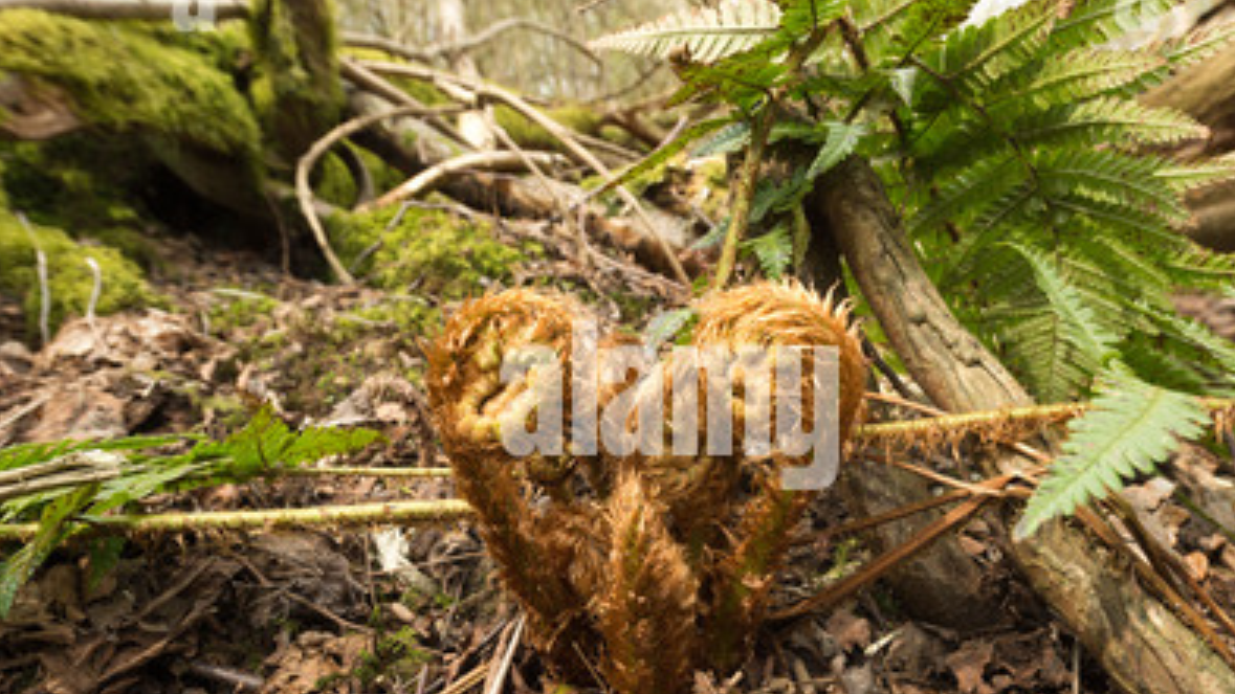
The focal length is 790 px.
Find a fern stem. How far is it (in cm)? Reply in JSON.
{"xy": [1019, 422], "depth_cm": 24.8}
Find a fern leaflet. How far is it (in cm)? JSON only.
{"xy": [1114, 447], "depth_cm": 19.3}
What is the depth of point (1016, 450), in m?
0.251
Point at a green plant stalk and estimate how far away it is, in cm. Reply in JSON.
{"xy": [752, 168], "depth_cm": 29.1}
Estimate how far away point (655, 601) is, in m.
0.211
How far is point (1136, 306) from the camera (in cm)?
27.6
